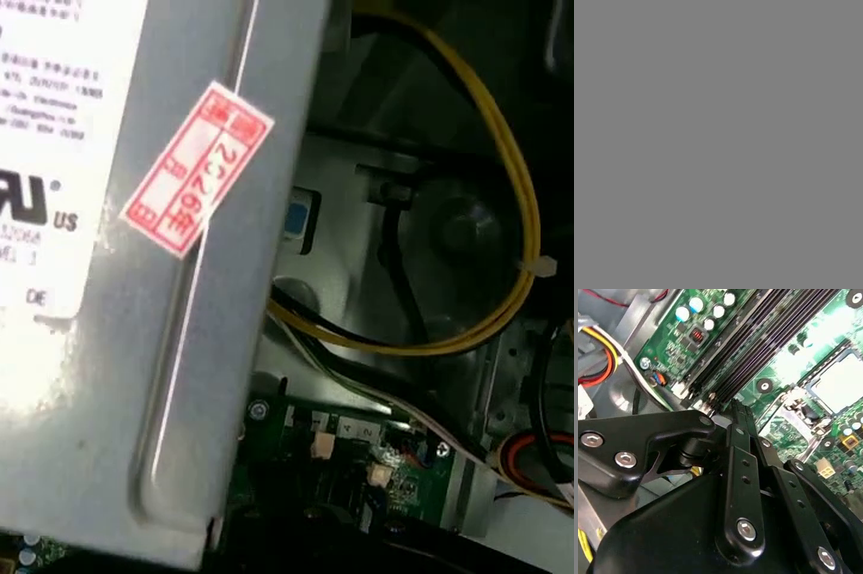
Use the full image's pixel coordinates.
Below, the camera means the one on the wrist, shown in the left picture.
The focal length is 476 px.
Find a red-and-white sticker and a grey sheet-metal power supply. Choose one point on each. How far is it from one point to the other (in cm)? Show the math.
Red-and-white sticker: pixel (200, 167), depth ≈ 4.2 cm
Grey sheet-metal power supply: pixel (200, 396), depth ≈ 4.2 cm
Offset in the image plane ≈ 2.0 cm
Depth offset = 4.2 - 4.2 = 0.0 cm
Distance = √(offset in the image plane² + depth offset²) = √(2.0² + 0.0²) = 2.0 cm
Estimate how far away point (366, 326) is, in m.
0.20
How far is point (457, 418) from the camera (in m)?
0.19
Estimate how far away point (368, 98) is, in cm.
15.8
